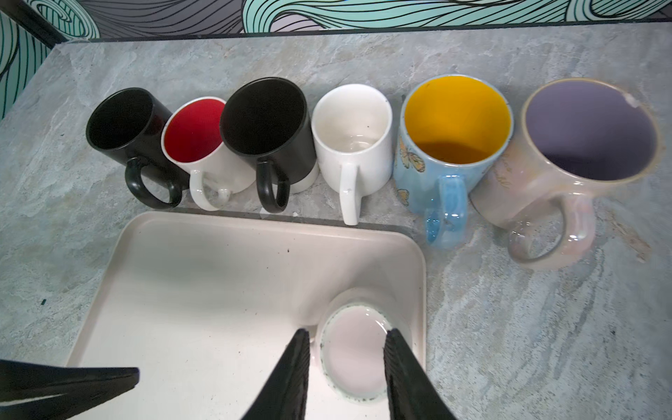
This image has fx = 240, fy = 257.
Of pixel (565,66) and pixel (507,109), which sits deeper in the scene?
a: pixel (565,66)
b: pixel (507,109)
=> a: pixel (565,66)
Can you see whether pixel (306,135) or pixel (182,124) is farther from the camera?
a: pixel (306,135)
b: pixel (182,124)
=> b: pixel (182,124)
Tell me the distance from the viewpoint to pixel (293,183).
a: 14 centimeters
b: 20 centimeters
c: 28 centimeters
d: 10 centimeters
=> c: 28 centimeters
